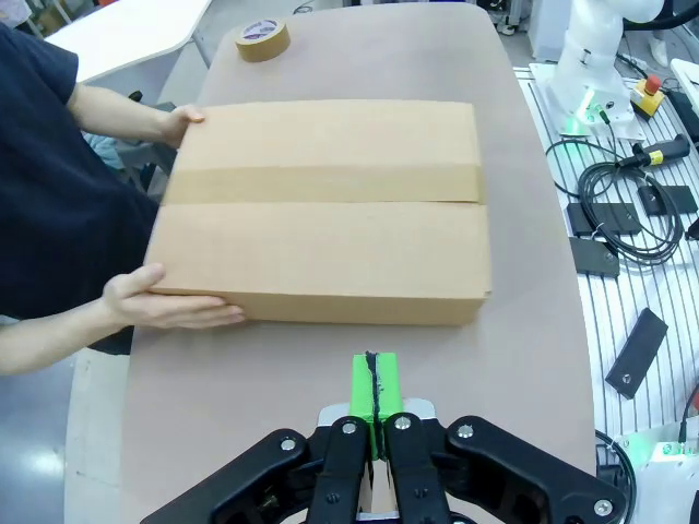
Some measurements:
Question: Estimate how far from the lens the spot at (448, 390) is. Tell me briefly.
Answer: 414 millimetres.

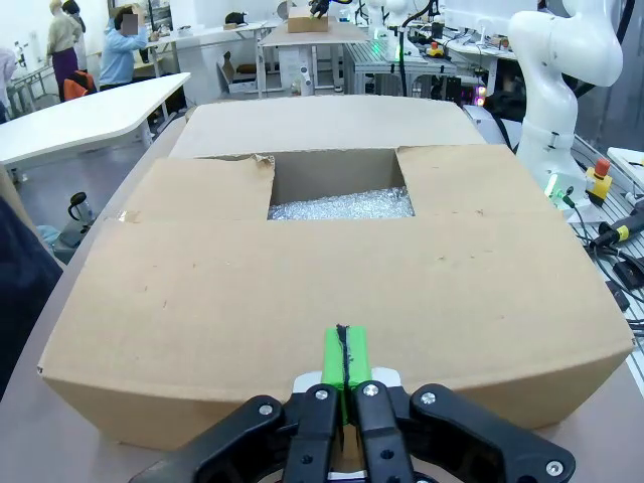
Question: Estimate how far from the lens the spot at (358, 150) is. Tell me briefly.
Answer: 340 millimetres.

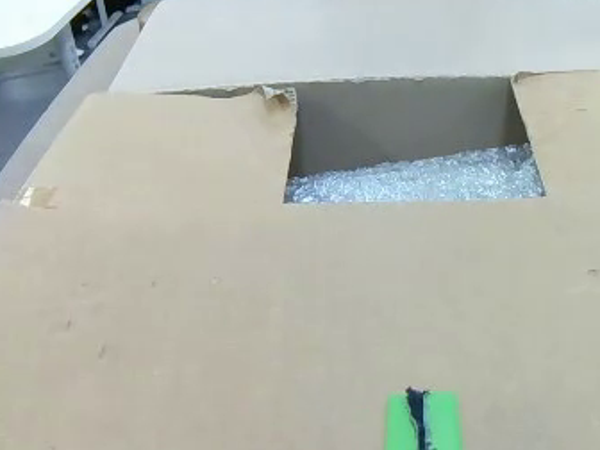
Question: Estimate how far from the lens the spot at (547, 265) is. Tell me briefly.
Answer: 202 millimetres.

